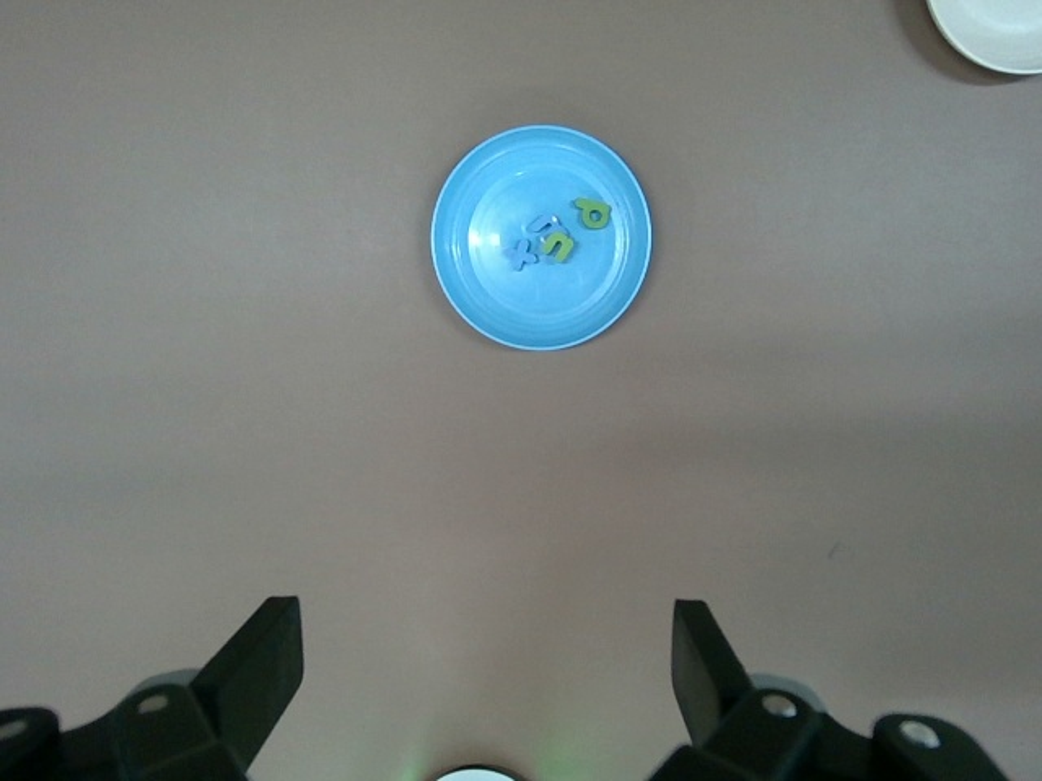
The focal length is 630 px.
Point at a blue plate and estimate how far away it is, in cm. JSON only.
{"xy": [541, 231], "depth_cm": 58.3}
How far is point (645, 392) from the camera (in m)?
0.619
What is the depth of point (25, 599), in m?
0.677
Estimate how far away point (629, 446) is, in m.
0.630
